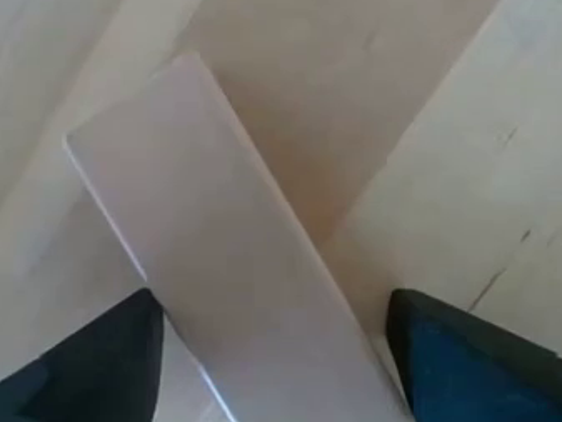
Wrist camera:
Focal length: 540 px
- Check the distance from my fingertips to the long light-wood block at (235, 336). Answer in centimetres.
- 1.5 cm
